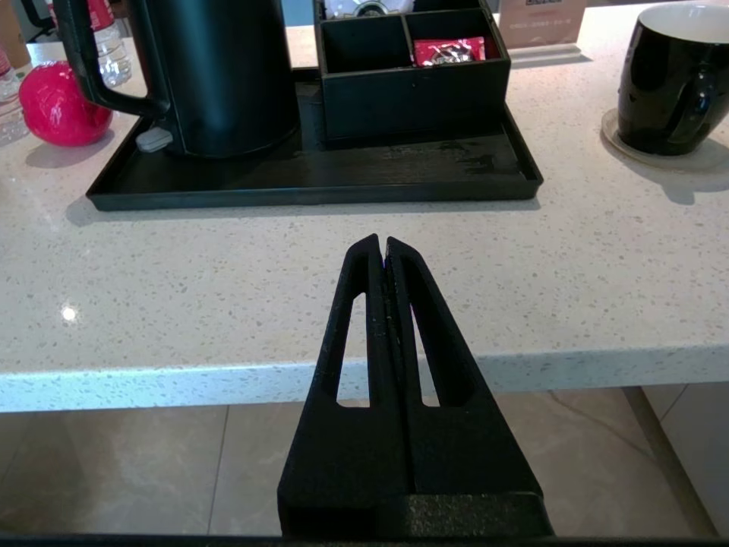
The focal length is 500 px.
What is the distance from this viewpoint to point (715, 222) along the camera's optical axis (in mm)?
360

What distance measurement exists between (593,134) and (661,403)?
0.890m

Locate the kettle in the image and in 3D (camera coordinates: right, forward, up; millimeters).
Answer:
(218, 68), at (-117, 390, 165)

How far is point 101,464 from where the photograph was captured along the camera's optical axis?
1133 millimetres

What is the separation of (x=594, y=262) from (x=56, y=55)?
66.5 centimetres

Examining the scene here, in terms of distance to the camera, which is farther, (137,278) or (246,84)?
(246,84)

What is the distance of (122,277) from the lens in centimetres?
33.9

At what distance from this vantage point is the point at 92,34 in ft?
1.129

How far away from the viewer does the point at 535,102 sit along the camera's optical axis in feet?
1.666

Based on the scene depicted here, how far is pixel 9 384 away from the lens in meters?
0.286

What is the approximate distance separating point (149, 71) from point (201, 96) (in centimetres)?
4.7

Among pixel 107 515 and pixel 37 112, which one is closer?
pixel 37 112

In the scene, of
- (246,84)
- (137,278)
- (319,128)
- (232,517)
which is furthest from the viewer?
(232,517)

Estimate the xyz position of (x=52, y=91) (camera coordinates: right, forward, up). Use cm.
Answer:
(-28.2, 43.0, 16.5)

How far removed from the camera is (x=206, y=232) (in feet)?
1.219

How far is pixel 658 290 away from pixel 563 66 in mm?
359

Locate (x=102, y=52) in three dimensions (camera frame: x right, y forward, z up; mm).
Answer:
(-307, 559, 259)

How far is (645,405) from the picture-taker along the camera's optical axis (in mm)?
1177
